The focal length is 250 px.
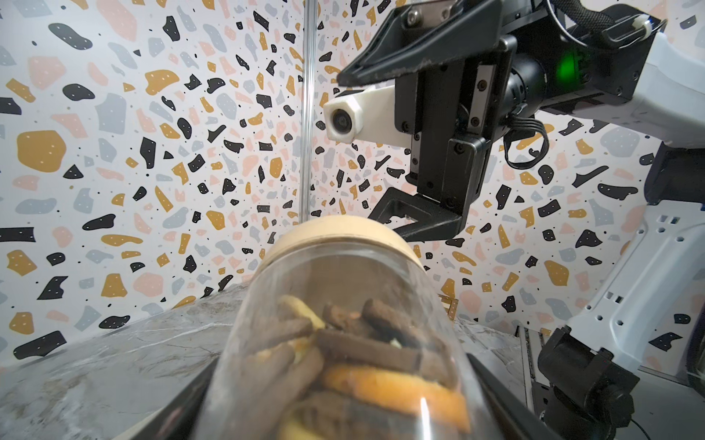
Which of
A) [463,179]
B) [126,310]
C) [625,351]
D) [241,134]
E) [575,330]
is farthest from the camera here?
[241,134]

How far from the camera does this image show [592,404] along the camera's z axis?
304 millimetres

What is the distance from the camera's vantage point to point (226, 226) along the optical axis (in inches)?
27.59

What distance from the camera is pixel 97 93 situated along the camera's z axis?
0.45m

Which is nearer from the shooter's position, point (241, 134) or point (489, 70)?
point (489, 70)

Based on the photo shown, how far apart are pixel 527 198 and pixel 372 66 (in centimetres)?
64.4

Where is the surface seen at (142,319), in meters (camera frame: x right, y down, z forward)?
(-0.471, 0.194, 0.564)

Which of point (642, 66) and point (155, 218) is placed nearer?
point (642, 66)

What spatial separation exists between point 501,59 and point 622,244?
0.63 meters

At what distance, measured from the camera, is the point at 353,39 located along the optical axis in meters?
0.77

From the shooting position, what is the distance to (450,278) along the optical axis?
2.347 feet

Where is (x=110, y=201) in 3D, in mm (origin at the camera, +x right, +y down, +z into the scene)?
(-472, -53, 490)

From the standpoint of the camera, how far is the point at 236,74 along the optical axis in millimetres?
653

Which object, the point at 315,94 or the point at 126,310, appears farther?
the point at 315,94

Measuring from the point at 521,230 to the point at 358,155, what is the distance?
502mm

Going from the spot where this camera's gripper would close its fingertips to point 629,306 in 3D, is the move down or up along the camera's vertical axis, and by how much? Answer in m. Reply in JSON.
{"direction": "down", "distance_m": 0.036}

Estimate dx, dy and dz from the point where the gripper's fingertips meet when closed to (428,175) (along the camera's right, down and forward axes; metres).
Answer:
(0.066, -0.091, 0.108)

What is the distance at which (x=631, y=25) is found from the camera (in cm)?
17.3

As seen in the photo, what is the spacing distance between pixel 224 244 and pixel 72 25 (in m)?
0.48

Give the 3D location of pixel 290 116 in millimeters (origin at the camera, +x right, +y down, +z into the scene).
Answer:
(-194, -353, 823)

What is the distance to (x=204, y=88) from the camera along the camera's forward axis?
1.956 feet

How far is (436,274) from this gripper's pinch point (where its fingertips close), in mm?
696

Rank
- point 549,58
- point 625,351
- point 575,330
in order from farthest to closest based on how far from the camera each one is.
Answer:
point 575,330
point 625,351
point 549,58

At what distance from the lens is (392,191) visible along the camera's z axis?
8.46 inches

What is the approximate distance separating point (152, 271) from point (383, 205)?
615mm

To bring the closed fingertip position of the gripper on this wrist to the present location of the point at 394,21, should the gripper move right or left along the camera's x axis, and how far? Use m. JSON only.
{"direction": "right", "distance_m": 0.026}

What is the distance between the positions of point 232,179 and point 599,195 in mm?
884
